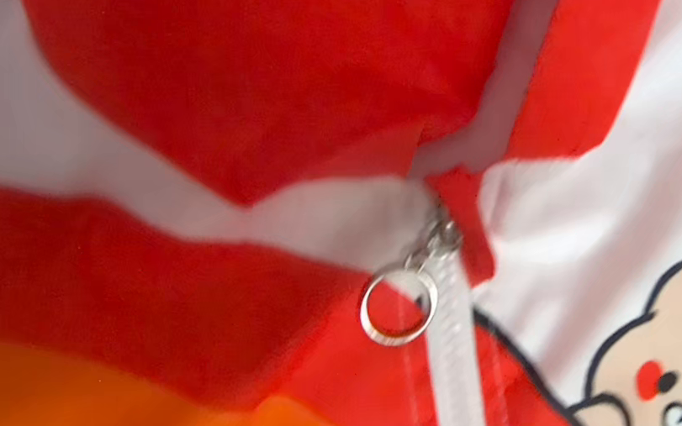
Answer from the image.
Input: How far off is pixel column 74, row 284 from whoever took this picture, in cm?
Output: About 16.1 cm.
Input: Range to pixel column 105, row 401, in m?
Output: About 0.157 m.
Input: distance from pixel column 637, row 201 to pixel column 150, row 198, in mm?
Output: About 140 mm.
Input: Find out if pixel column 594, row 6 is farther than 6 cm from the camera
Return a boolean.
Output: True
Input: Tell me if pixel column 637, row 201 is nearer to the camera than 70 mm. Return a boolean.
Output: False
